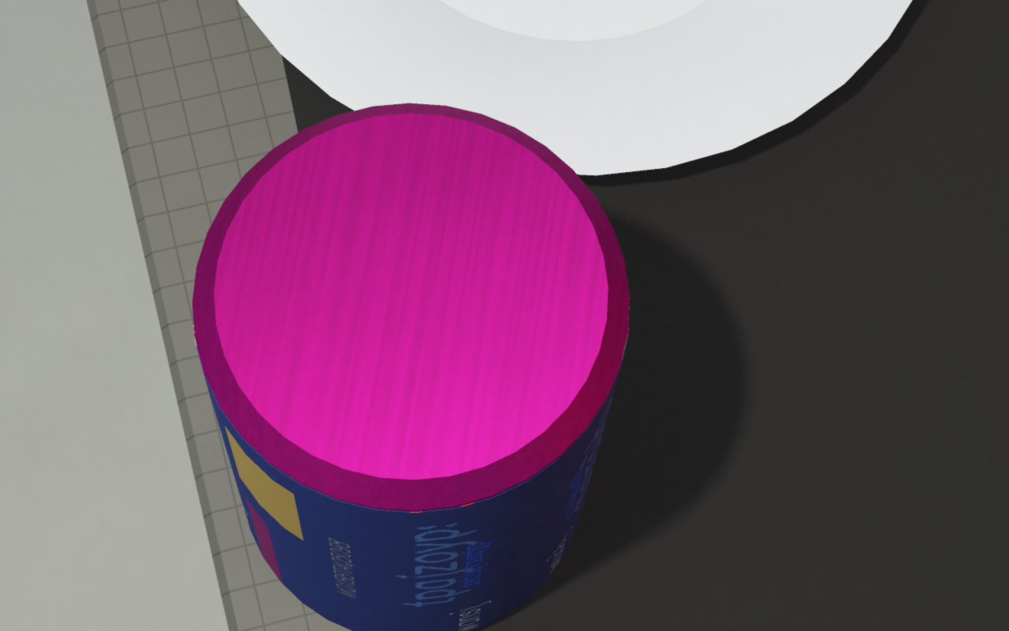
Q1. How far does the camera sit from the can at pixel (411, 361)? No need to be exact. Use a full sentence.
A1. The can at pixel (411, 361) is at a depth of 34 centimetres.

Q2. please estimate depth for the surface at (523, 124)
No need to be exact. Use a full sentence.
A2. Measured from the camera, the surface at (523, 124) is 46 centimetres away.

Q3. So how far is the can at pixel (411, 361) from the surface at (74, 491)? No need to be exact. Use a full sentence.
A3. Measured in 3D, the distance from the can at pixel (411, 361) to the surface at (74, 491) is 82 centimetres.

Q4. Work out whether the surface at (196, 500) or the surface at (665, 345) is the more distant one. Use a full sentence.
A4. Comparing the surface at (665, 345) and the surface at (196, 500), the more distant object is the surface at (196, 500).

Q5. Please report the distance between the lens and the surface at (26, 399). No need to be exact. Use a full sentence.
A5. From the viewpoint of this photo, the surface at (26, 399) is 114 centimetres away.

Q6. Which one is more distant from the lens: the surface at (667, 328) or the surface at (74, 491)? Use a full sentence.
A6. Of the surface at (667, 328) and the surface at (74, 491), the more remote from the camera is the surface at (74, 491).

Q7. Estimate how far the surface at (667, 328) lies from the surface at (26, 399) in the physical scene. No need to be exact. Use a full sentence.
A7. The surface at (26, 399) and the surface at (667, 328) are 75 centimetres apart.

